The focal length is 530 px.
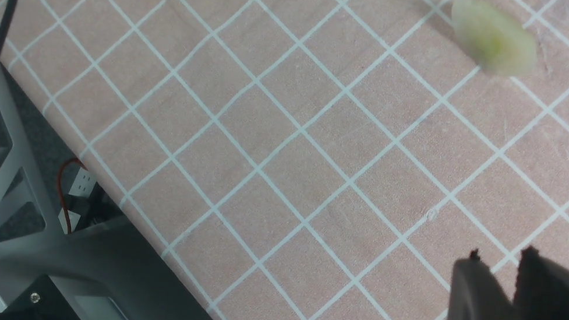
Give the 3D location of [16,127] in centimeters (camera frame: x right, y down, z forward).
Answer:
(-24.6, -3.0, 49.1)

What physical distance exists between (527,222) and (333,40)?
0.559 feet

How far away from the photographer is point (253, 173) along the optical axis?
355 mm

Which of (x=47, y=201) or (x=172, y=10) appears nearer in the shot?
(x=172, y=10)

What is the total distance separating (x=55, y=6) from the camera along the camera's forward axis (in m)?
0.414

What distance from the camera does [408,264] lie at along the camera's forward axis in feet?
1.062

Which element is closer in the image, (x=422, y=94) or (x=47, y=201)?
(x=422, y=94)

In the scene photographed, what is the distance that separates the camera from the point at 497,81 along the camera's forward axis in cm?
33.6

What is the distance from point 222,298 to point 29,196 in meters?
0.310

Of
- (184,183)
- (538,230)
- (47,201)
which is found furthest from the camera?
(47,201)

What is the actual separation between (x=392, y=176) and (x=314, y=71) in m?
0.089

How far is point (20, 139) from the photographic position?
50.5cm

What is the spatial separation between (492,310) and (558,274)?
0.018 meters

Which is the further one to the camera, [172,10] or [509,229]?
[172,10]

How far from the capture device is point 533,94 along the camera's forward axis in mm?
330

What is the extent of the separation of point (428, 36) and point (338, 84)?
0.067 meters

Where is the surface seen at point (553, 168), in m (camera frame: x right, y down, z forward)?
(0.163, 0.005, 0.319)

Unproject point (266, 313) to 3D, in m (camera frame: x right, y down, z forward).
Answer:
(-0.011, 0.098, 0.335)

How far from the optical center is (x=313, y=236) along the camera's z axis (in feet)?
1.112

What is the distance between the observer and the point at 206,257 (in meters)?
0.350

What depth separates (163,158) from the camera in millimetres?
370

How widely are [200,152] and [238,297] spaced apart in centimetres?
10.2

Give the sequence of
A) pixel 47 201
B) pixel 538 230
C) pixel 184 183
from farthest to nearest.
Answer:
pixel 47 201, pixel 184 183, pixel 538 230
